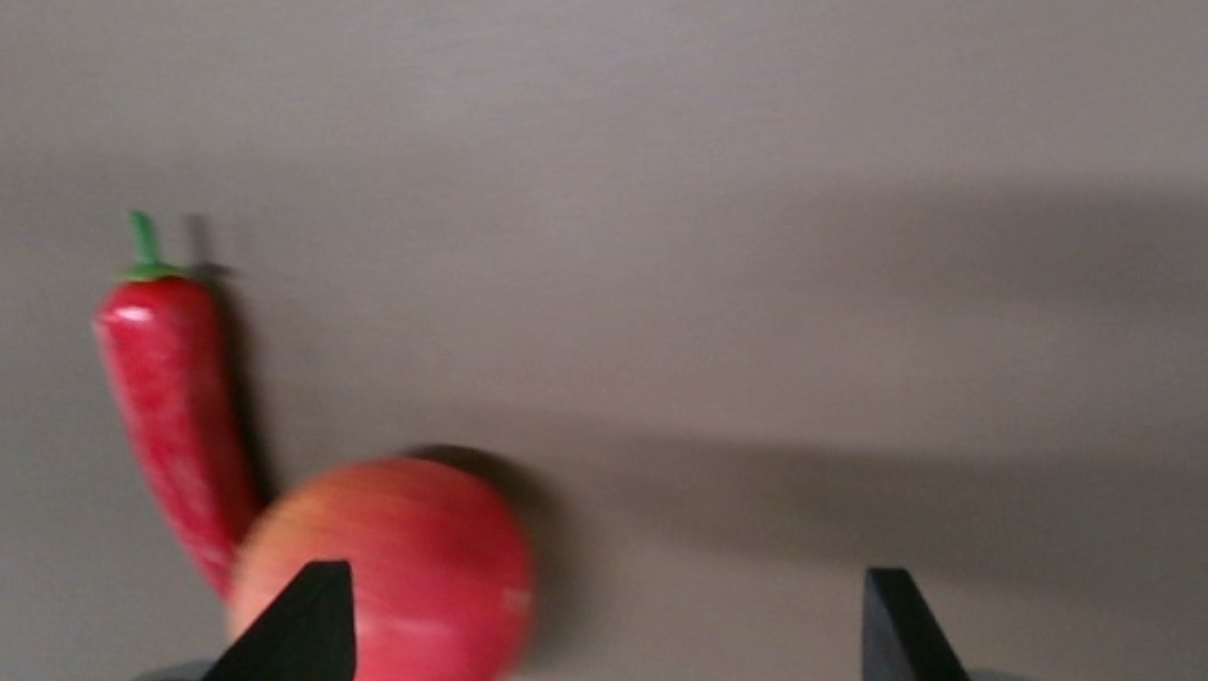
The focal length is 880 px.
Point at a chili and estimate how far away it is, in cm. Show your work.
Location: (174, 404)
Opposite edges: (129, 216), (236, 552)
Apparent size = √((236 − 129)² + (552 − 216)²) = 353 px
Actual size ≈ 11.6 cm
Distance = focal length × actual size ÷ apparent size = 880 × 11.6 ÷ 353 = 28.9 cm
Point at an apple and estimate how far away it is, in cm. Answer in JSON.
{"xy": [386, 591], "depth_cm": 21.6}
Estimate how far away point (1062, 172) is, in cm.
22.0
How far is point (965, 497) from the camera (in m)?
0.24
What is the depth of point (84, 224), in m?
0.29
